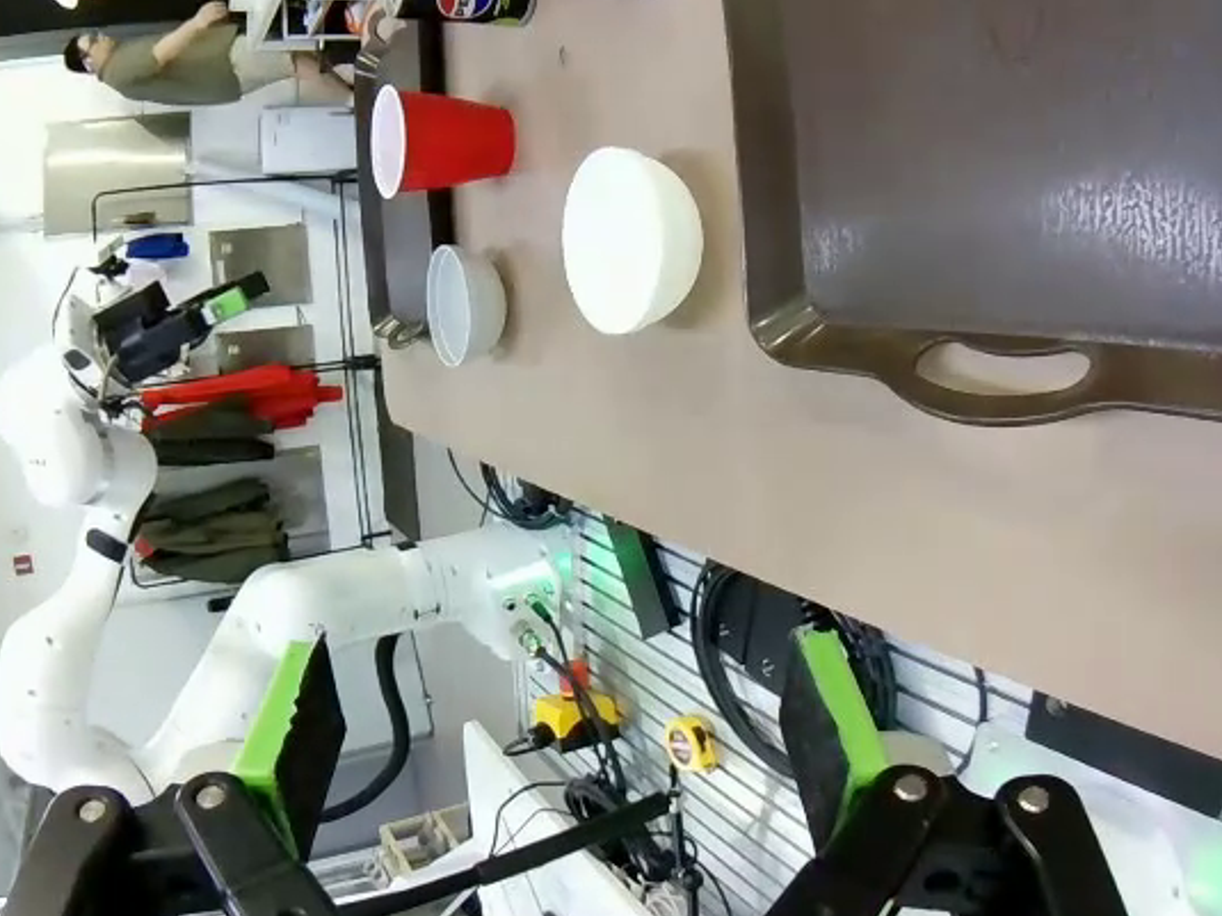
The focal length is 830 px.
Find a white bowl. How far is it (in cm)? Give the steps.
Position in the image: (631, 220)
Opposite edges: (632, 151), (632, 332)
Apparent span = 332 - 151 = 181 px
Real span ~ 10.4 cm
Distance from the camera = focal length * real span / apparent span = 830 * 10.4 / 181 = 47.7 cm
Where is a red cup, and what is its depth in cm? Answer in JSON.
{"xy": [432, 140], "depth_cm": 64.2}
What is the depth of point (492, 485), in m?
1.10
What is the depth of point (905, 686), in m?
0.56
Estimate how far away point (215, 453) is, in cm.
422.8
